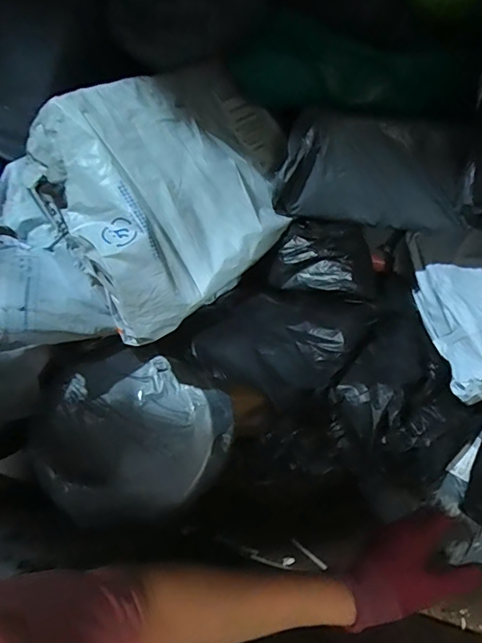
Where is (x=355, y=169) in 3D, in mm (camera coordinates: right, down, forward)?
(134, -177, 533)

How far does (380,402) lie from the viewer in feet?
1.631

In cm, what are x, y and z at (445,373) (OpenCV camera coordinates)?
(26.9, 6.8, 59.8)

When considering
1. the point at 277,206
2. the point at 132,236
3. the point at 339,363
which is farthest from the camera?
the point at 277,206

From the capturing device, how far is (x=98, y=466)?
57.4cm

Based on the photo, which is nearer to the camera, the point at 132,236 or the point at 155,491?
the point at 132,236

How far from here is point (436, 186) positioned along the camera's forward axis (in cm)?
53.3

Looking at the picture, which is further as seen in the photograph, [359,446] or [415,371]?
[415,371]

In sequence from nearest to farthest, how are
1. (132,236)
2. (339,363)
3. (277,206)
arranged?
(132,236) → (339,363) → (277,206)

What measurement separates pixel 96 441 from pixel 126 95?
413mm

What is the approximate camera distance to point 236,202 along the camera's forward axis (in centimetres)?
54.3

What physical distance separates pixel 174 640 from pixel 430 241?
57.2 centimetres

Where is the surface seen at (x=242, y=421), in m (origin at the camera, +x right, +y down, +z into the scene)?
(0.002, 0.153, 0.699)

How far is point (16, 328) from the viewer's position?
1.629 ft

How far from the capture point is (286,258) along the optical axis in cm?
56.6

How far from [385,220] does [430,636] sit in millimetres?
484

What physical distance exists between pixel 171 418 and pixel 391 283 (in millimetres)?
362

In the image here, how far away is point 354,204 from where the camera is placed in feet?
1.826

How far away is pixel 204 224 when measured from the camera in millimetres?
516

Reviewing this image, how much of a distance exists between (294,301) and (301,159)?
16.7 centimetres

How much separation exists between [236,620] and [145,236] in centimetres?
36.2

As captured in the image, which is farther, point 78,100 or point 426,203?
point 426,203

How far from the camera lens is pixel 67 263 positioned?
0.539 m
